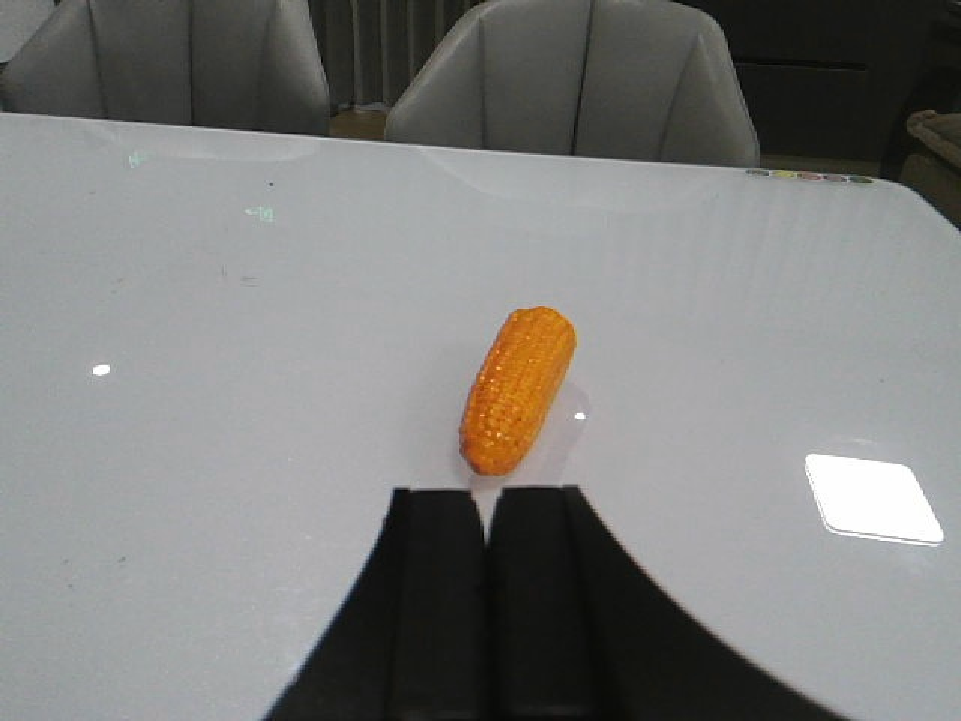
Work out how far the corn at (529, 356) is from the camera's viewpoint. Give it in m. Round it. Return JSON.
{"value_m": 0.41}

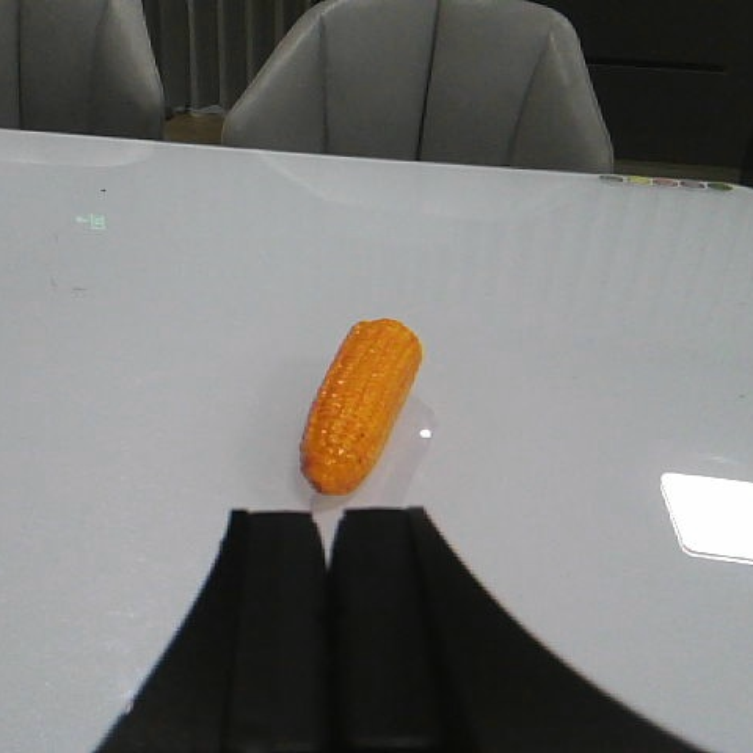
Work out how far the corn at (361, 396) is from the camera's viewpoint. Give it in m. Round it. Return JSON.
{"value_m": 0.39}

